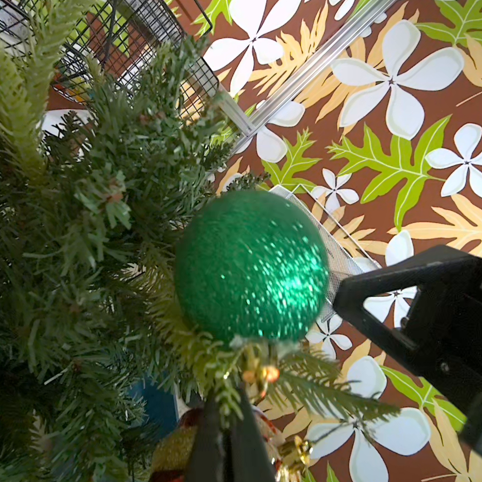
**How much higher or lower than the tool line is the green bauble, as seen by the wrist camera, in inches? Use a full sentence.**
In the tool frame, the up-or-down offset from the tool line to the green bauble is 1.3 inches up.

**How far forward is the green bauble, measured from the fingertips along where the gripper points, in inches? Use a full sentence.**
Along where the gripper points, the separation between its tips and the green bauble is 0.9 inches.

**The green bauble, left or right of the fingertips, and how much, in inches? Use a full sentence.**
For the fingers to line up with the green bauble, the hand should shift 0.3 inches right.

